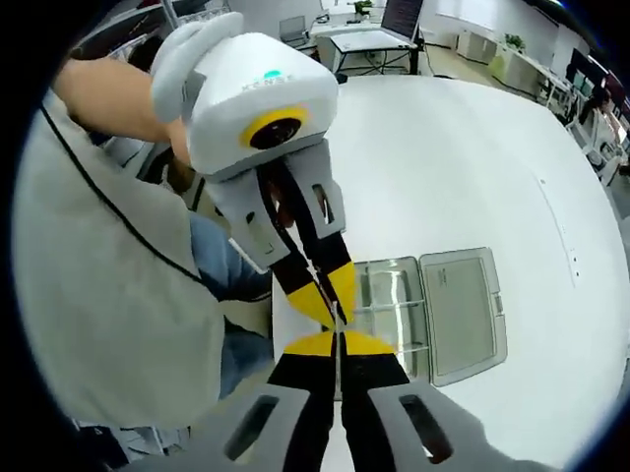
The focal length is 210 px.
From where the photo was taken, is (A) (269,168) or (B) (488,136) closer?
(A) (269,168)

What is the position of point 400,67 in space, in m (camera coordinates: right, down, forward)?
(0.819, -2.060, 1.734)

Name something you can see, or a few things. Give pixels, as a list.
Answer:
- clear plastic box (433, 315)

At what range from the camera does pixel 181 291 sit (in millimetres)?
197

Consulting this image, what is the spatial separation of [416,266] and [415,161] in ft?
0.718

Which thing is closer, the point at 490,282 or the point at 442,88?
the point at 490,282

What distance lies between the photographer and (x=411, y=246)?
28.2 centimetres

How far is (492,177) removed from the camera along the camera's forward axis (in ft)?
1.004

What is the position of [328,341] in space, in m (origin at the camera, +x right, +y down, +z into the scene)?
(-0.002, 0.050, 0.093)

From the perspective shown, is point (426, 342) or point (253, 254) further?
point (426, 342)

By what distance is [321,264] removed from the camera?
135 mm

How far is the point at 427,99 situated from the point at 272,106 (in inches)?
22.78

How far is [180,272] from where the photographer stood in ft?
0.685

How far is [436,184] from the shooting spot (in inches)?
12.48

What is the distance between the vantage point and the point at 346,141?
1.273 ft

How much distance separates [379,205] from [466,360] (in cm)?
26.4

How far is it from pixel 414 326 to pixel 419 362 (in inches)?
1.91

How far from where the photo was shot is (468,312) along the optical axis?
22.2cm
